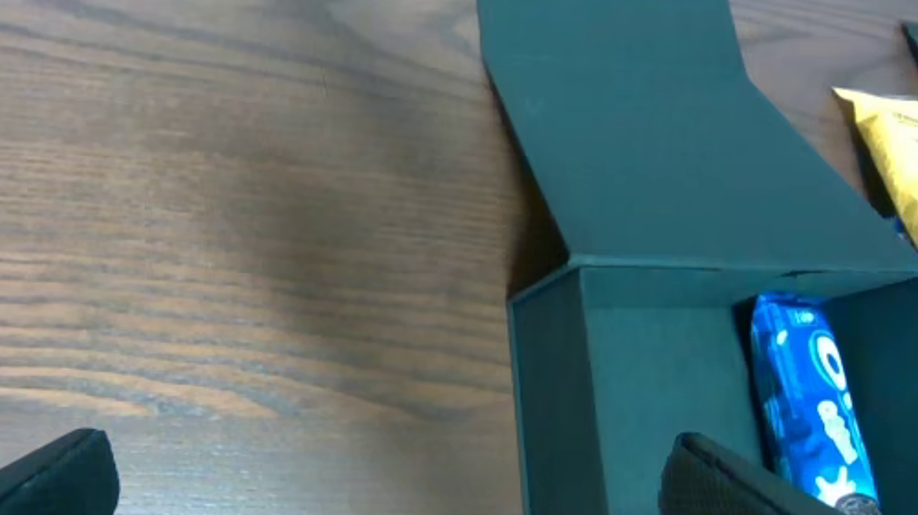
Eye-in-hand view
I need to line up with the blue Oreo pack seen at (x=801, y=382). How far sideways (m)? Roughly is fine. It comes to 0.22 meters to the right.
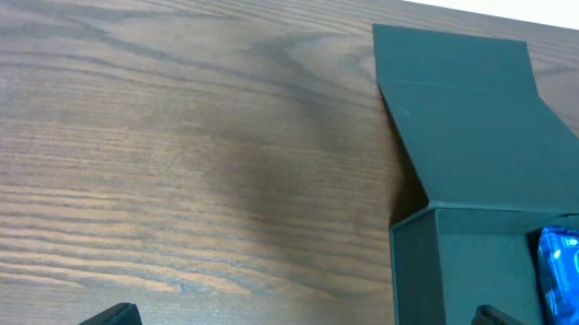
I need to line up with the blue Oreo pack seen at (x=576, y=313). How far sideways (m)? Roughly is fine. It comes to 0.24 meters to the right.
